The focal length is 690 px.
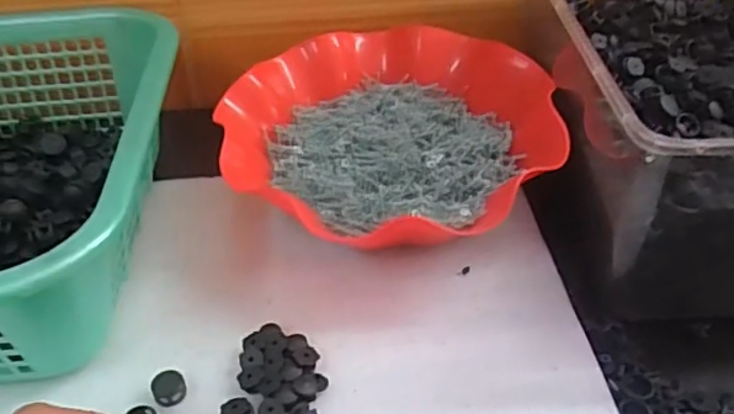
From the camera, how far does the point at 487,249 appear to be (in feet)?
1.483

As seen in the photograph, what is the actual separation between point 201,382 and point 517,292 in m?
0.193

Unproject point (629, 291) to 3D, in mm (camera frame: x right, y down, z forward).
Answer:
(150, 48, 394)

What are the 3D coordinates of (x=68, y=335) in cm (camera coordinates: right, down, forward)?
(-15.6, 6.7, 36.0)

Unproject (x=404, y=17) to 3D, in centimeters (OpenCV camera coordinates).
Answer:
(3.1, -15.8, 57.6)

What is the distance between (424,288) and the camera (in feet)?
1.389

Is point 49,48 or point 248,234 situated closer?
point 248,234

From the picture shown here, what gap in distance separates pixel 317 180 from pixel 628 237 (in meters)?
0.197

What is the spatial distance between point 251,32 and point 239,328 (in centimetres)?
28.8

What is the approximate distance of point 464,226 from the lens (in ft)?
1.334

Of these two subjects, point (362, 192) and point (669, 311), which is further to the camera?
point (362, 192)

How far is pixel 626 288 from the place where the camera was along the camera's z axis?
0.395 m

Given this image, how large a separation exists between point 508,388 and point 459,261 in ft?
0.323

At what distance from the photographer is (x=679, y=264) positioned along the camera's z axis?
0.376 meters

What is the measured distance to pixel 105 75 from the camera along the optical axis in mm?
538

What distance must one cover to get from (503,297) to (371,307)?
8.0 cm

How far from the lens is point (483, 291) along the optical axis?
422 millimetres

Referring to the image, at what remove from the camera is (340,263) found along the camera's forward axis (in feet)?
1.460

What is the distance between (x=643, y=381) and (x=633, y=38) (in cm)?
25.8

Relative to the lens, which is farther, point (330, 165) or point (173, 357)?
point (330, 165)

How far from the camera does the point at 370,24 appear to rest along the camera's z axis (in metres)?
0.581

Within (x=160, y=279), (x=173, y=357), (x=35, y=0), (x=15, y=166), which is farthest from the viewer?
(x=35, y=0)

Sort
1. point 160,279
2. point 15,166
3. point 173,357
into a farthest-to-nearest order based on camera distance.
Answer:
point 15,166, point 160,279, point 173,357
